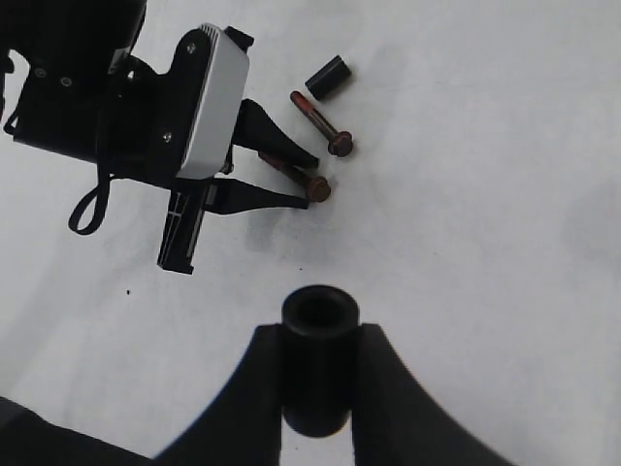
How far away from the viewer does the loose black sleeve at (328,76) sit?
358 millimetres
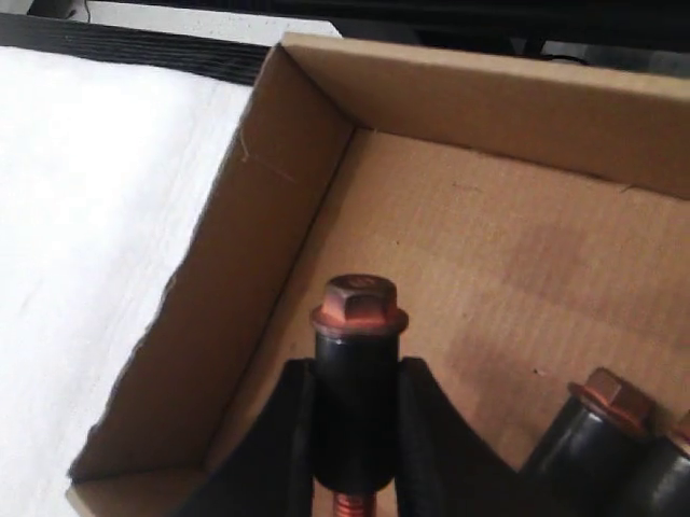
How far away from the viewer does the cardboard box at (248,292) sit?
184 millimetres
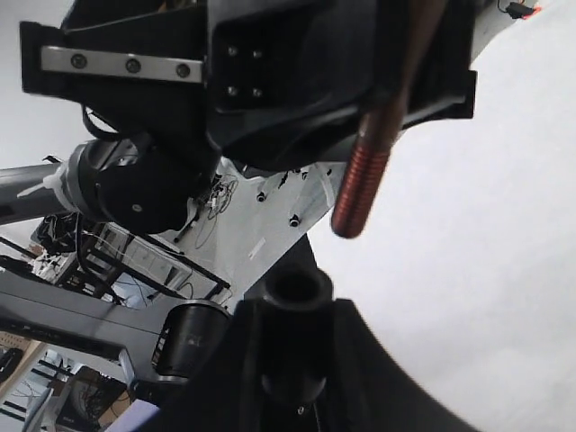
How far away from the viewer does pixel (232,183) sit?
3610 millimetres
